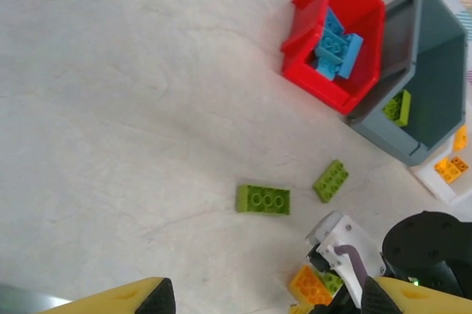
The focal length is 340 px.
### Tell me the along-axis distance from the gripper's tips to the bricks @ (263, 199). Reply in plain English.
Projected onto the approach axis, the distance from the fingertips to the bricks @ (263, 199) comes to 26 centimeters.

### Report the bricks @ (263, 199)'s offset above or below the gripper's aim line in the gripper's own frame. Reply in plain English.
In the gripper's own frame, the vertical correction needed to align with the bricks @ (263, 199) is 13 centimeters down.

